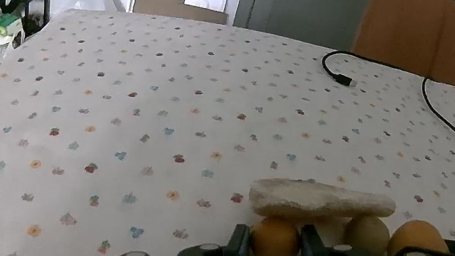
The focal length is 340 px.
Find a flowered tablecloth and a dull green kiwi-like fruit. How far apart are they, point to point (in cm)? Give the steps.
Flowered tablecloth: at (145, 122), depth ≈ 22.3 cm
Dull green kiwi-like fruit: at (367, 234), depth ≈ 17.0 cm
Offset in the image plane ≈ 15.4 cm
Depth offset = 22.3 - 17.0 = 5.3 cm
Straight-line distance = √(offset in the image plane² + depth offset²) = √(15.4² + 5.3²) = 16.3 cm
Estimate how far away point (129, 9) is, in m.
1.373
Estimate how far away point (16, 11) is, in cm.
112.1
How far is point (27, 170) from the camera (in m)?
0.156
